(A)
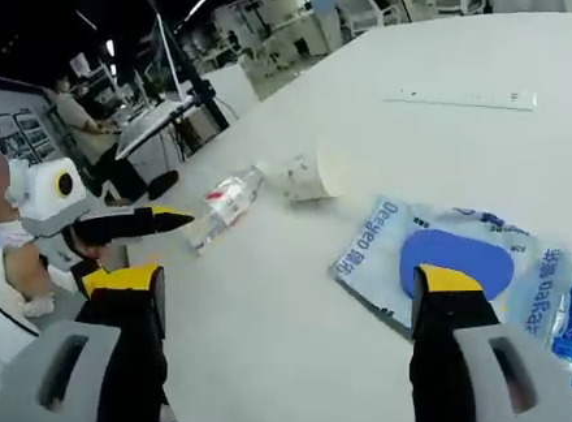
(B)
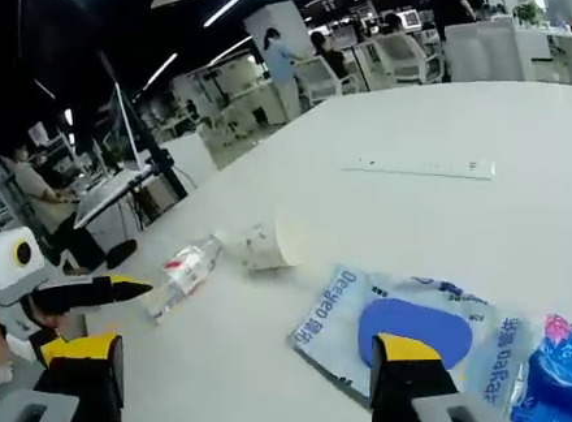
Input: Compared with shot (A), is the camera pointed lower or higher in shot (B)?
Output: higher
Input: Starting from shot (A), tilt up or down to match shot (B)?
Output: up
